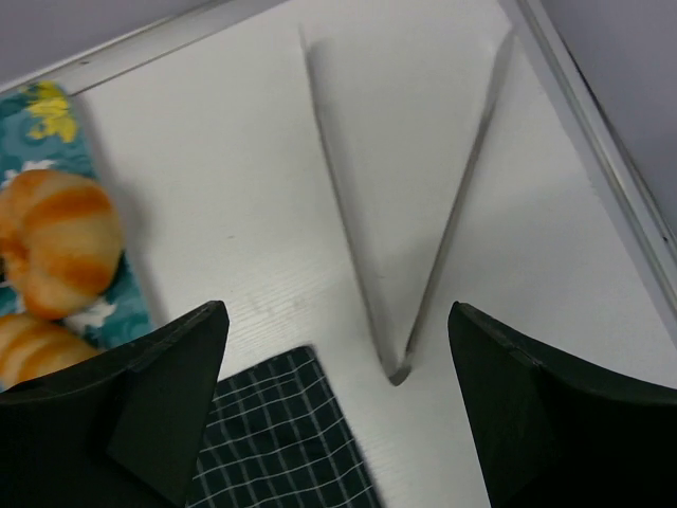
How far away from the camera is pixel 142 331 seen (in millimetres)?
322

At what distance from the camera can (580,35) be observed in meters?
0.338

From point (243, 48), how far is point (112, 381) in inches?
13.06

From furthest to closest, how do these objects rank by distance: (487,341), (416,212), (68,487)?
(416,212)
(487,341)
(68,487)

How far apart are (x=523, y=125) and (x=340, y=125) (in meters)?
0.144

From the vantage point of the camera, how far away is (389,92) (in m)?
0.333

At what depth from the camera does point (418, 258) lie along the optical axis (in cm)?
31.9

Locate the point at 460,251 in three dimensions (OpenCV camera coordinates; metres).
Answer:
(0.096, -0.001, 0.318)

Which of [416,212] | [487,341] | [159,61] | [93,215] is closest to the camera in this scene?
[487,341]

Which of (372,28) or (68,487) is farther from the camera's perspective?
(372,28)

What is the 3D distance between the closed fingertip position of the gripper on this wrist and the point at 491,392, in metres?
0.061

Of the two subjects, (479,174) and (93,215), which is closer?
(93,215)

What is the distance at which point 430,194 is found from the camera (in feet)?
1.060

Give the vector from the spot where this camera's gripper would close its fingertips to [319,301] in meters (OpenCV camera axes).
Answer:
(-0.011, 0.017, 0.171)

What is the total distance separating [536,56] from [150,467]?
377 mm

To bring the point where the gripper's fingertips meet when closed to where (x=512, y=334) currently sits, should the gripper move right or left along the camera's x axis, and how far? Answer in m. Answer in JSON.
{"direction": "right", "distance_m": 0.045}

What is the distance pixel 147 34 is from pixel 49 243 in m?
0.200

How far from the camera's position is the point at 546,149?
0.322m

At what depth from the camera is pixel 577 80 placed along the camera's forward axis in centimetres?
33.1

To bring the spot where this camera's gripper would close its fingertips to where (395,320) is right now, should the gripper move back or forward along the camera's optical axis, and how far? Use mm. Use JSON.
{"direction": "forward", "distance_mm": 166}

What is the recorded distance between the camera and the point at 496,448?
102mm

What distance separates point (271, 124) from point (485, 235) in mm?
190

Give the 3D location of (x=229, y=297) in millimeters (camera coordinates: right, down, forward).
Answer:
(-82, 35, 324)

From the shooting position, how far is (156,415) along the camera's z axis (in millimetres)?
94

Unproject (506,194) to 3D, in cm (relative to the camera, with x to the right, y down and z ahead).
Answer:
(13.2, -4.5, 32.0)

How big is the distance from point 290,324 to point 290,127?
156mm

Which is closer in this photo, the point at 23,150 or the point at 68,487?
the point at 68,487
